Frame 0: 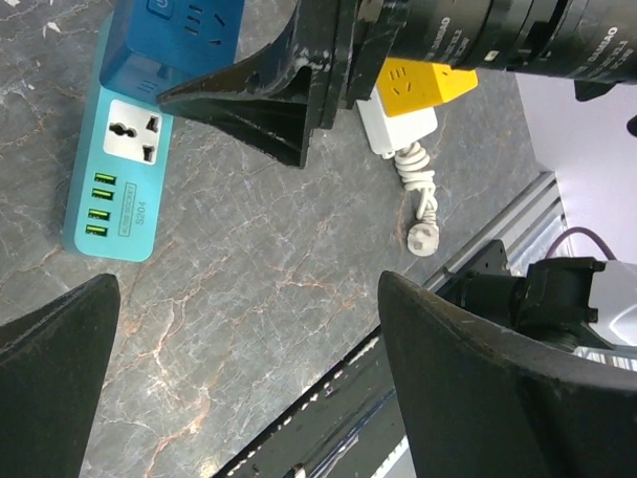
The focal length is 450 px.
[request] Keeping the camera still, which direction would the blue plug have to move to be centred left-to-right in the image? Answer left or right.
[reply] right
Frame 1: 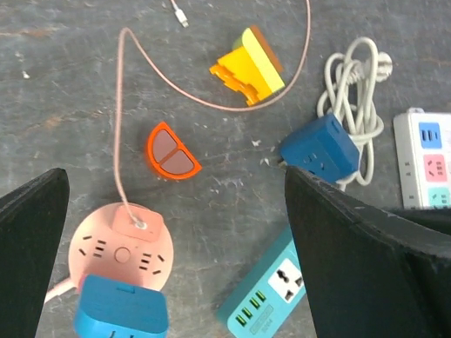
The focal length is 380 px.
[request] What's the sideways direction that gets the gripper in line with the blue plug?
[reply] right
